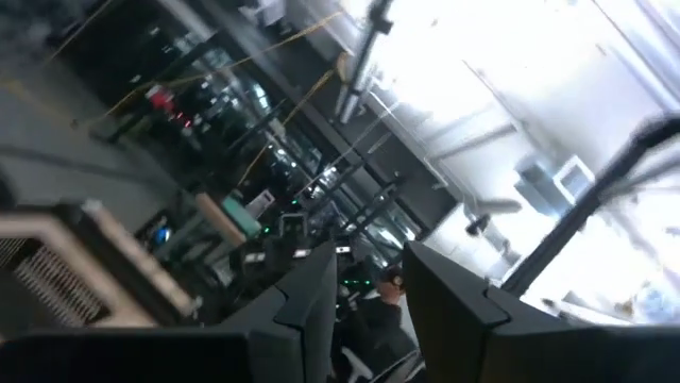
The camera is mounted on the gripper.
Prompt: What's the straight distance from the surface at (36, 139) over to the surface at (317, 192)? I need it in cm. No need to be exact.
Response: 276 cm

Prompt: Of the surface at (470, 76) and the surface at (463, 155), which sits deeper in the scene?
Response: the surface at (463, 155)

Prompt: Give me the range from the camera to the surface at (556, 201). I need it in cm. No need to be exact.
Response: 318 cm

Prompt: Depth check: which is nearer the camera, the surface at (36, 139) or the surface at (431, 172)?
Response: the surface at (36, 139)

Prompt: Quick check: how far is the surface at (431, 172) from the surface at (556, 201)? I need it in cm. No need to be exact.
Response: 159 cm

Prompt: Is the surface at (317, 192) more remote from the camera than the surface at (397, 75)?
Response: yep

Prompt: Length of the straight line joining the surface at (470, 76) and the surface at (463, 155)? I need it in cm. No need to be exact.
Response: 120 cm

